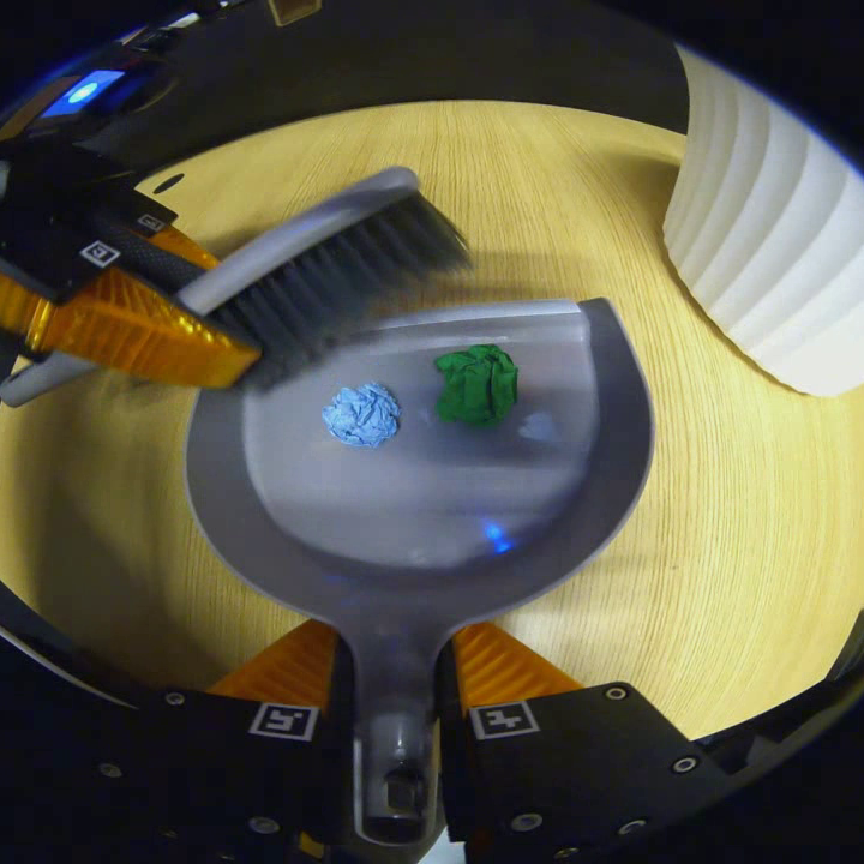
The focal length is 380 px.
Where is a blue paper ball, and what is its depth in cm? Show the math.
Pixel: (363, 415)
Edge pixels: (322, 415), (400, 415)
Size in the image = 400 - 322 = 78 px
Actual size: about 3.7 cm
Depth = focal length * actual size / size in the image = 380 * 3.7 / 78 = 18.0 cm
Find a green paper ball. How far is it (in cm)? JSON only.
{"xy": [478, 384], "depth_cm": 16.2}
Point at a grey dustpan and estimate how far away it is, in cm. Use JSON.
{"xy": [439, 528], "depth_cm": 15.9}
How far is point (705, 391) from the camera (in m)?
0.136
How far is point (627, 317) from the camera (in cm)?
15.7
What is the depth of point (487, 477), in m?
0.160
